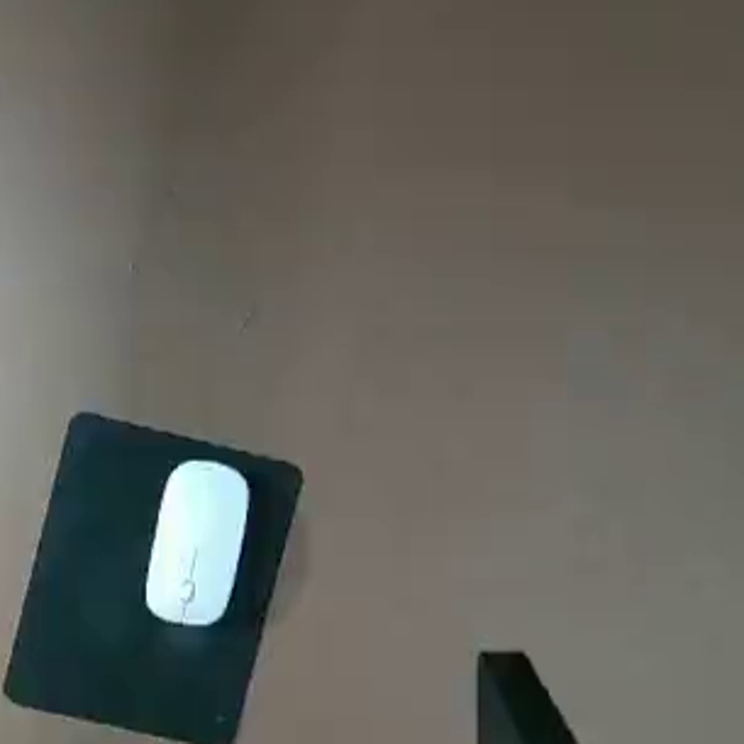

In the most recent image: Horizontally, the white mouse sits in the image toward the left.
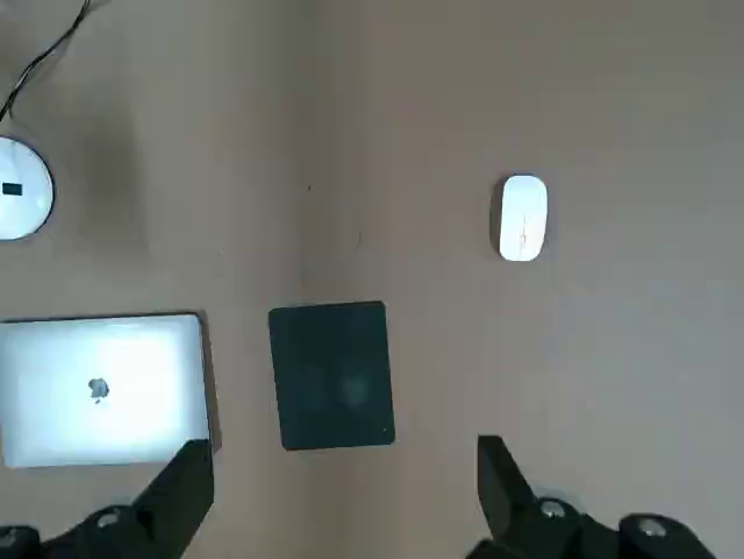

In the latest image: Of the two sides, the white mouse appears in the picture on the right.
